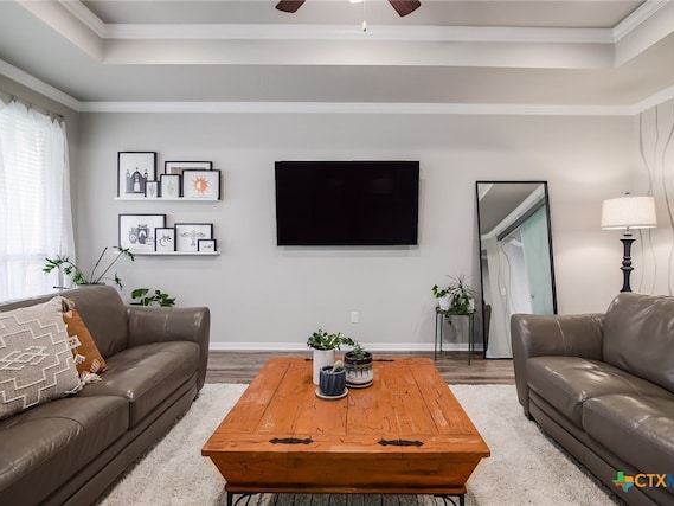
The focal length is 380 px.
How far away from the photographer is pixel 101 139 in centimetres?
420

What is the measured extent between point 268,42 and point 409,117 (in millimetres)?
1661

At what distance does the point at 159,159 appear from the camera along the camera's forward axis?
420cm

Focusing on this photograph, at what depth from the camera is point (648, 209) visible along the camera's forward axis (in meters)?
3.52

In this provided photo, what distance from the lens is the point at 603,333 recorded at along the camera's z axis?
2579mm

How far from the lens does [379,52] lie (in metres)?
3.25

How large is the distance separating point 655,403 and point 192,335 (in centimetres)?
271

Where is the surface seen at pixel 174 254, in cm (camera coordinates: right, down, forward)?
(-175, 1, 415)

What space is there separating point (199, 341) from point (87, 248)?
2.36m

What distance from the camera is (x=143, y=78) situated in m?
3.53

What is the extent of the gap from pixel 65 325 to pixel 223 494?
1194 mm

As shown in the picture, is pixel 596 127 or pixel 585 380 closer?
pixel 585 380

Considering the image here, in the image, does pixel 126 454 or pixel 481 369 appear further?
pixel 481 369

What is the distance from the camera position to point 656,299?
2.39 metres

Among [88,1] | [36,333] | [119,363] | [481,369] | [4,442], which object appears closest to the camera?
[4,442]

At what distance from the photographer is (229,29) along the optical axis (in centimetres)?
324

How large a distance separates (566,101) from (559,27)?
97cm

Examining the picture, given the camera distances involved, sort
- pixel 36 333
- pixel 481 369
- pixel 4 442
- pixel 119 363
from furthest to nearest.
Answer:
pixel 481 369
pixel 119 363
pixel 36 333
pixel 4 442

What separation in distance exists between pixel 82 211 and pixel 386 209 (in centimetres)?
333

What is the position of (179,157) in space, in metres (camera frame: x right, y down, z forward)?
(-1.72, -1.05, 4.19)

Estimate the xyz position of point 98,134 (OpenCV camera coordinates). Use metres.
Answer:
(-2.60, -1.29, 4.19)

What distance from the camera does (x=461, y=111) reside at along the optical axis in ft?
13.6

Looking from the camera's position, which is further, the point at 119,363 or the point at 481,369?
the point at 481,369
